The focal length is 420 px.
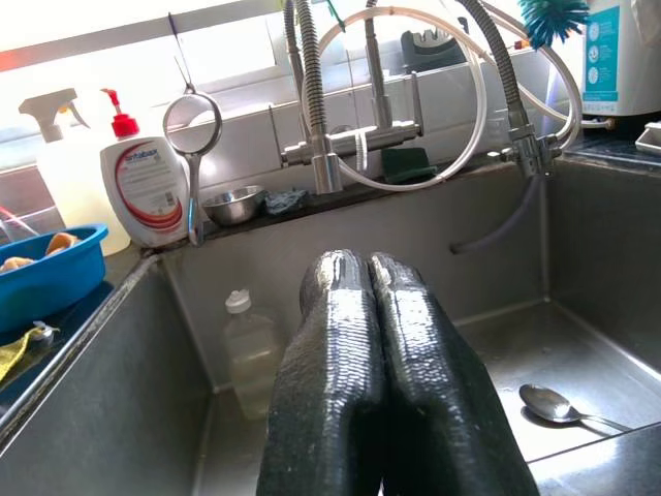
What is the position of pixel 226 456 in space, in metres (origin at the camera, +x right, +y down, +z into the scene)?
(-0.127, 0.250, 0.482)

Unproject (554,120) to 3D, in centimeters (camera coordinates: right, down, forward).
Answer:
(28.0, -15.9, 52.0)

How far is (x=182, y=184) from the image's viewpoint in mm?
516

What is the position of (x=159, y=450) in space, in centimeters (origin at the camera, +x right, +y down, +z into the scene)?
(-16.7, 19.5, 38.7)

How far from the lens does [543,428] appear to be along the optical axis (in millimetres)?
423

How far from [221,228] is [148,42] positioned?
10.08 inches

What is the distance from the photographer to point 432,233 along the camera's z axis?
0.571 meters

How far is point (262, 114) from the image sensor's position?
54.4 centimetres

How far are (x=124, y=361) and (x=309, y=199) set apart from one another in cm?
29.0

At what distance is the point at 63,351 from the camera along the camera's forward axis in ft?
0.987

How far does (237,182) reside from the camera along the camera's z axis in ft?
1.841

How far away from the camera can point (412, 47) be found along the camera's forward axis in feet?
1.961

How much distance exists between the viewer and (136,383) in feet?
1.242

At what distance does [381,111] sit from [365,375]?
0.507m

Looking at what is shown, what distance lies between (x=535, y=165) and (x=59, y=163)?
554mm

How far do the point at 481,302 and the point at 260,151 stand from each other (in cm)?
39.1

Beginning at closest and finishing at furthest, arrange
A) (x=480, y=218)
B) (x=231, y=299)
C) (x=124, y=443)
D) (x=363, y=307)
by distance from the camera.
(x=363, y=307) → (x=124, y=443) → (x=231, y=299) → (x=480, y=218)

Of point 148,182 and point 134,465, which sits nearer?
point 134,465

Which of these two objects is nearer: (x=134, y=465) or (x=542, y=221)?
(x=134, y=465)

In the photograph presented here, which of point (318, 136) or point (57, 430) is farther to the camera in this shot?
point (318, 136)

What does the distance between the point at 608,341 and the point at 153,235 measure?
0.583m

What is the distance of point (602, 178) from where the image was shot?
1.505 ft

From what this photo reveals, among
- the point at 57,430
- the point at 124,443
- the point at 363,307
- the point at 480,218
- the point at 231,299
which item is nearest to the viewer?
the point at 363,307
